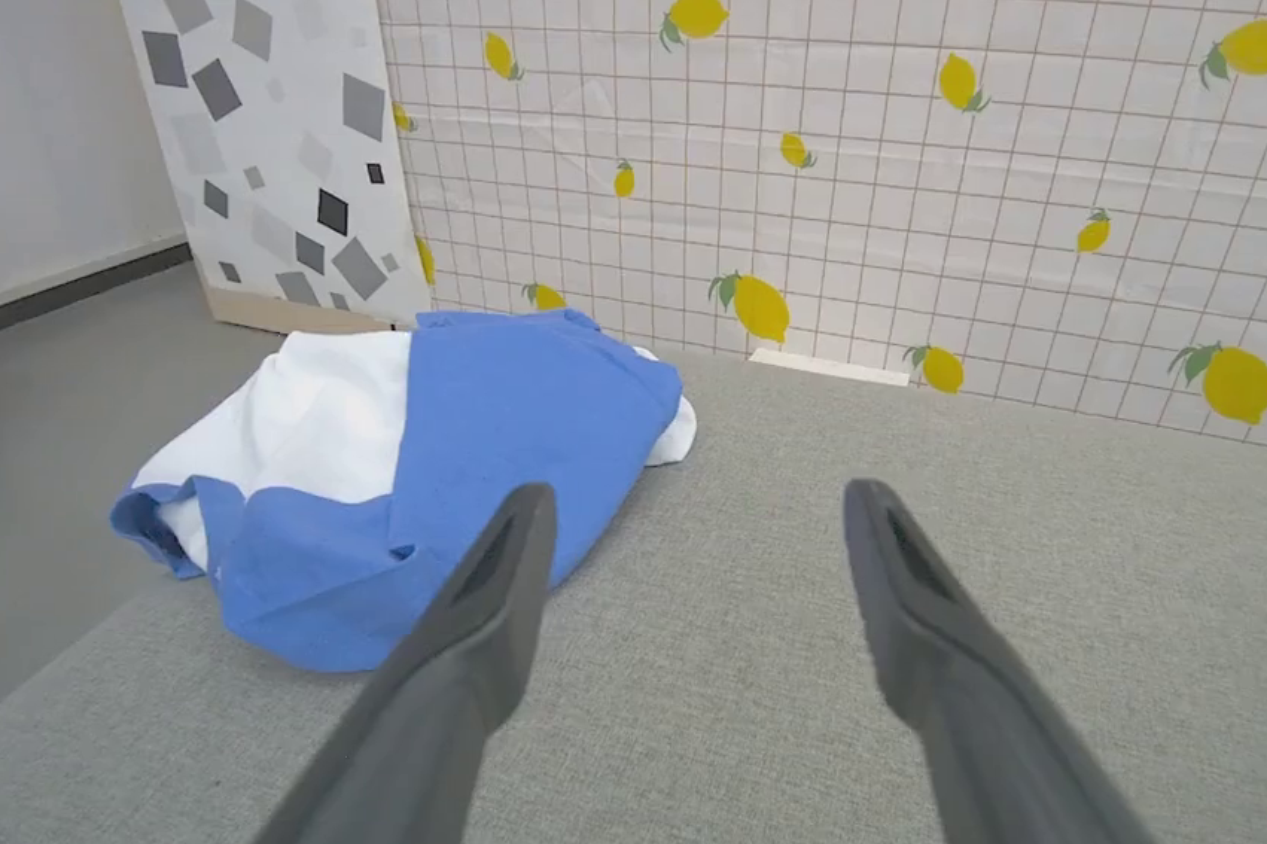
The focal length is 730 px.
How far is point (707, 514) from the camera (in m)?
0.360
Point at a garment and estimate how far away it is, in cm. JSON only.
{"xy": [325, 491], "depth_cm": 31.6}
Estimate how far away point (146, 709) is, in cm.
28.1
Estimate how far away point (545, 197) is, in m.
1.058
